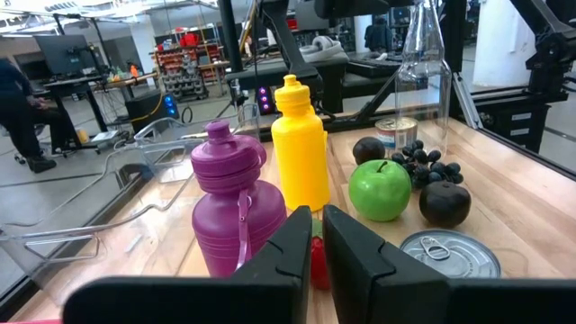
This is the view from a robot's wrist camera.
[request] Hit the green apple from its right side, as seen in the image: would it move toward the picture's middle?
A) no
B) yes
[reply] B)
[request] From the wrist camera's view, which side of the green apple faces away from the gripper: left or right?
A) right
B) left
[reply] A)
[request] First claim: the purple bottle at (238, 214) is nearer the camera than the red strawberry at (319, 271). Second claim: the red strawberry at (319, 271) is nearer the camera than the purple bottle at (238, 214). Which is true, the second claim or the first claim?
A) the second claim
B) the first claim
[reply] B)
